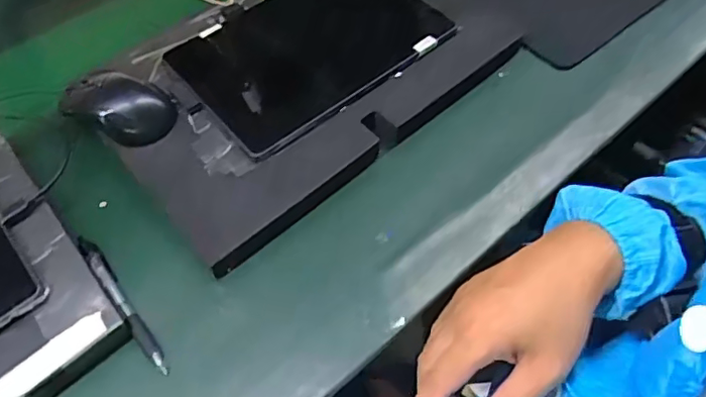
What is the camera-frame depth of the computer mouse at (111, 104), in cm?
54.4
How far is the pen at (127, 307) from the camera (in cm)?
45.8
